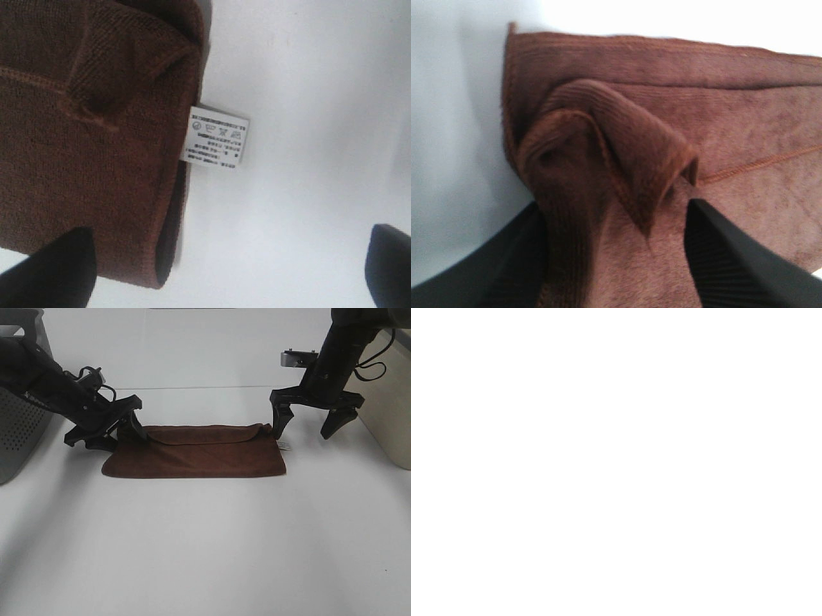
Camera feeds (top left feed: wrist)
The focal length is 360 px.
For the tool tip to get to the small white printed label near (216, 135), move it 5 millimeters left, 25 millimeters up and 52 millimeters forward.
